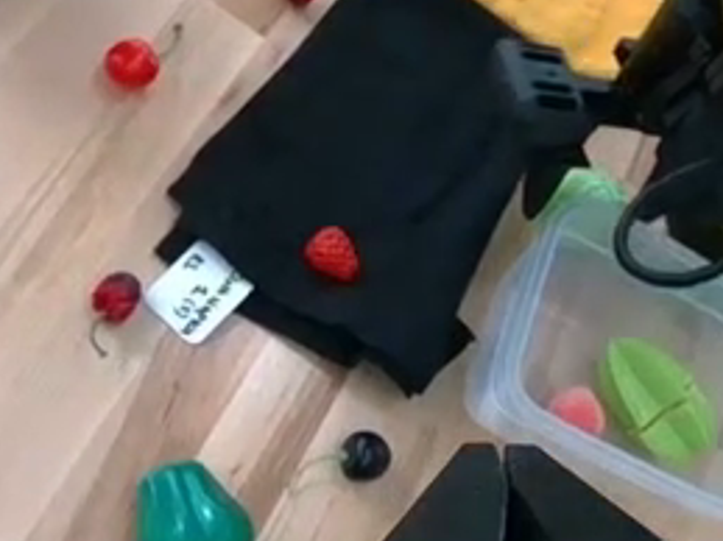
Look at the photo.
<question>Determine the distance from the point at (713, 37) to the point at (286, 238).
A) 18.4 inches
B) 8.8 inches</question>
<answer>B</answer>
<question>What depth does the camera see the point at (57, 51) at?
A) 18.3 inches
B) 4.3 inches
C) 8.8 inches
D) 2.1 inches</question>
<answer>A</answer>
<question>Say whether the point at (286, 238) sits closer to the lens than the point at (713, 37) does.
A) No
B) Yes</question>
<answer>A</answer>
